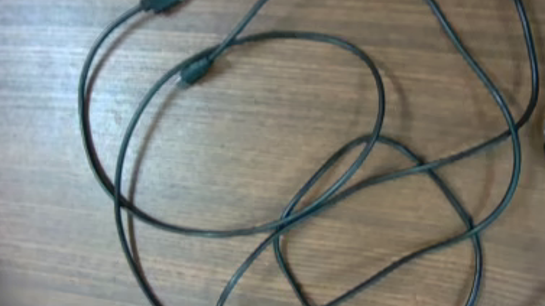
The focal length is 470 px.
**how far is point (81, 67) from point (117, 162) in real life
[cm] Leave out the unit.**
6.5

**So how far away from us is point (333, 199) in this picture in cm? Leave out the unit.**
26.3

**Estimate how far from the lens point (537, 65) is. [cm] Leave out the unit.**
23.7

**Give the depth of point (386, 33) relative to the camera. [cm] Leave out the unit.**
25.9

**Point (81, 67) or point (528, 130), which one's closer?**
point (528, 130)

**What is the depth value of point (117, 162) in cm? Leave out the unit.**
29.8

